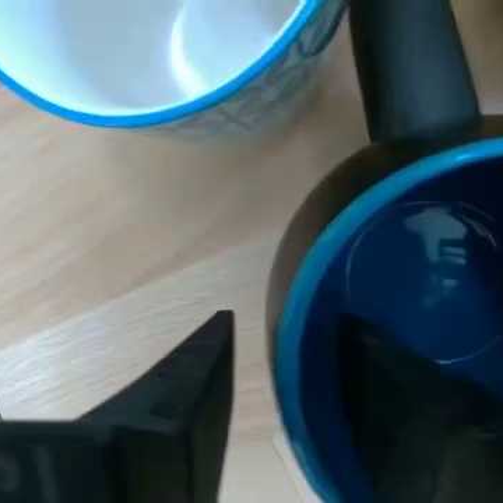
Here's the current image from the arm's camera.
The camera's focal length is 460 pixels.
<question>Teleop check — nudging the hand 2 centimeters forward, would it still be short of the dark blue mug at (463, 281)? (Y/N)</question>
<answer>Y.</answer>
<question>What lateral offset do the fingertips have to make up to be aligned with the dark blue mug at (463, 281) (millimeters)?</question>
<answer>Right: 56 millimeters.</answer>
